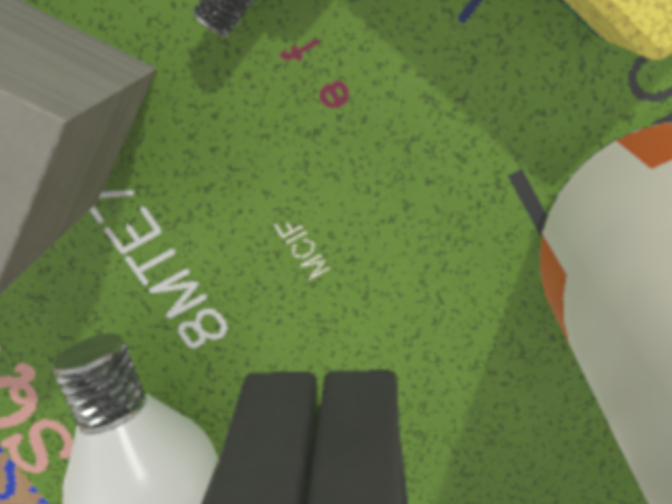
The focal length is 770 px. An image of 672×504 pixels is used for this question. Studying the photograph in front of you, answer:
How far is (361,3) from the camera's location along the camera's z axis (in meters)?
0.139

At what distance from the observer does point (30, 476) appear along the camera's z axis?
0.182m

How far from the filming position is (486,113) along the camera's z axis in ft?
0.478

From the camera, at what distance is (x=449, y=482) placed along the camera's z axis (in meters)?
0.179

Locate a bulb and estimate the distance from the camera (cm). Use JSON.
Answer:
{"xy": [127, 461], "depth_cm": 14.9}

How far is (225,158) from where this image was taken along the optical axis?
152mm

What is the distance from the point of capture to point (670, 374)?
9.0 centimetres

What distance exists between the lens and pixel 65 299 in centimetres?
16.5
